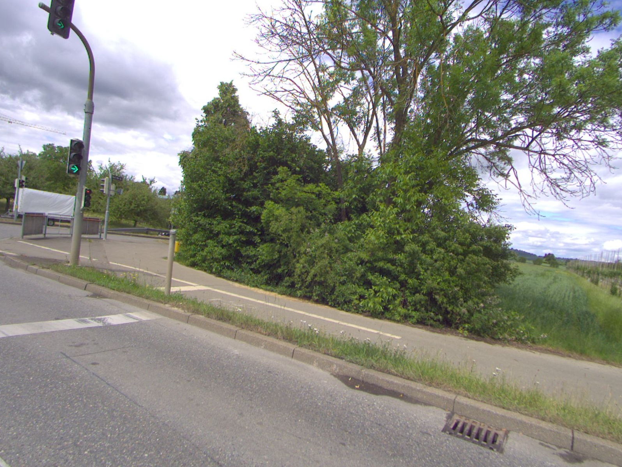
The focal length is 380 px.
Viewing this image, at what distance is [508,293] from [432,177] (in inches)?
523

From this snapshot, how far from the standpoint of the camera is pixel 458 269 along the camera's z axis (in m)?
10.4

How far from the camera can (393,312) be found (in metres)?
10.0

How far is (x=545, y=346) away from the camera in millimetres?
9262

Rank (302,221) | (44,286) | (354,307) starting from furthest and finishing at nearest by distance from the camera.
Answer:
(302,221)
(354,307)
(44,286)

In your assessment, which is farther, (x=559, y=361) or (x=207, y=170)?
(x=207, y=170)

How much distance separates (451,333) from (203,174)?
32.4 feet

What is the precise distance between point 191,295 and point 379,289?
15.3 ft

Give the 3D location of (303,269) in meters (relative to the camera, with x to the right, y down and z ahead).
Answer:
(-0.22, 0.98, 10.78)

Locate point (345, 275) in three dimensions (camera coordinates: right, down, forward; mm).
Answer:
(960, 1133, 10729)

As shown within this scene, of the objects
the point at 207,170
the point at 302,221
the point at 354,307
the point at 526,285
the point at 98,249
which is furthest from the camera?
the point at 526,285

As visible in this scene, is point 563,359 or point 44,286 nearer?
point 44,286

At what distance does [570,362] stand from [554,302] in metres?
11.8

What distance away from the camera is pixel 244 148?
1445cm

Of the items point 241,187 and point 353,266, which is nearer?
point 353,266

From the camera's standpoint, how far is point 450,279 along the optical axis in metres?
9.79

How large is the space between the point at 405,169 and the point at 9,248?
12839 mm

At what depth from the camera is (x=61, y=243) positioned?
16.3 m

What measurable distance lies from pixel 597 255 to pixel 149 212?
5222cm

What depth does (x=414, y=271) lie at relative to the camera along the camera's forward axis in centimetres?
1038

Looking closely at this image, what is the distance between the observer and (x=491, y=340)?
929cm

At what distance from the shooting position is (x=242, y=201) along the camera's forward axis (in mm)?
14086

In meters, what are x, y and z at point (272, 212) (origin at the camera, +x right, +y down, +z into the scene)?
(-1.13, -0.58, 11.30)
